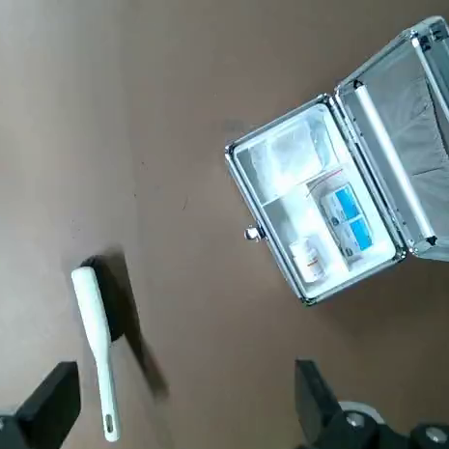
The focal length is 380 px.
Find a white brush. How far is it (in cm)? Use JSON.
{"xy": [84, 275], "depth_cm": 60.1}
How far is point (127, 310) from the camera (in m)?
0.647
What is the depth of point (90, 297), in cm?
60.1
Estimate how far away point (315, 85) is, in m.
0.596
